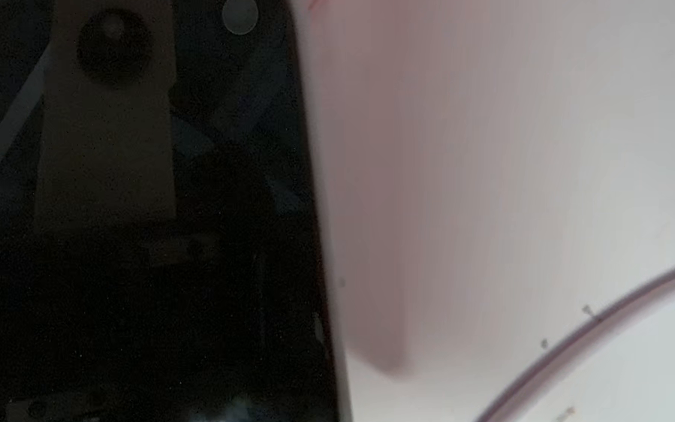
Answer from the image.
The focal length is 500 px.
(1) Quick one: depth of the grey-cased phone at (91,242)?
Options: 5 cm | 8 cm
Solution: 8 cm
(2) Compute the depth of the spot at (269,180) in camera coordinates.
Options: 2 cm | 4 cm | 19 cm | 9 cm
Solution: 9 cm
(3) how far is the grey-cased phone at (91,242) from the spot at (299,356) in real life
Options: 5 cm | 7 cm | 3 cm
Solution: 5 cm
(4) What's the distance from my viewpoint to the spot at (632,417)?
Options: 15 cm | 33 cm
Solution: 15 cm
(5) If I drew a straight line from the spot at (632,417) to the spot at (530,196), how long would it be?
Options: 14 cm | 7 cm
Solution: 7 cm
(6) What's farther from the viewpoint: the spot at (366,194) or the spot at (546,229)?
Options: the spot at (546,229) | the spot at (366,194)
Solution: the spot at (546,229)
